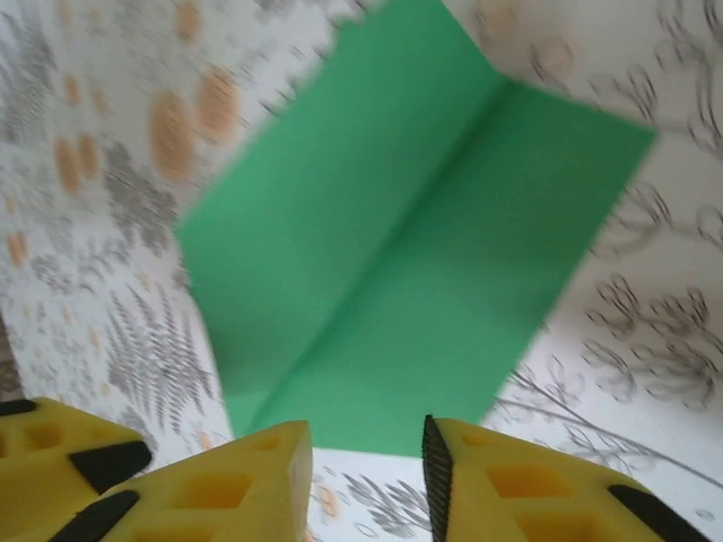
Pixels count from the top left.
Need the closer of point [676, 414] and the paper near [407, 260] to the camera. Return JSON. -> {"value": "point [676, 414]"}
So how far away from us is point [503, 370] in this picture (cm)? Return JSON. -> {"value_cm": 12.2}
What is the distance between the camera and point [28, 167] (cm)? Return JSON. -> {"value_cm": 35.6}
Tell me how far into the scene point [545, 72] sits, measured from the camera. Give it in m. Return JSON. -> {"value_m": 0.100}
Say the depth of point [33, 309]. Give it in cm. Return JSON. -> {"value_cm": 44.6}
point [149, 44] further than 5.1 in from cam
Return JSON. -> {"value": true}
